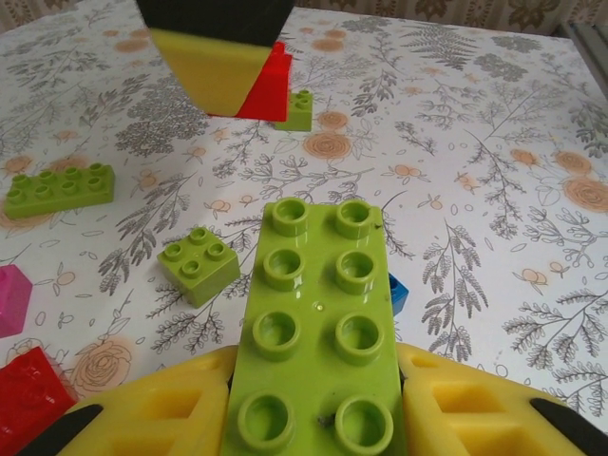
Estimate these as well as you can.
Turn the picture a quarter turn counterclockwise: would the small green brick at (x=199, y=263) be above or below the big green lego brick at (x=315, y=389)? below
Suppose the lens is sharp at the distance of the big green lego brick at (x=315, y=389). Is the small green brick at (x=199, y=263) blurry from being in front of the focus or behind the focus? behind the focus
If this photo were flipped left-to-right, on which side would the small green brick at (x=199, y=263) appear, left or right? right
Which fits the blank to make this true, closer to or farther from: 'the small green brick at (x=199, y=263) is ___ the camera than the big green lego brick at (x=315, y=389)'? farther from
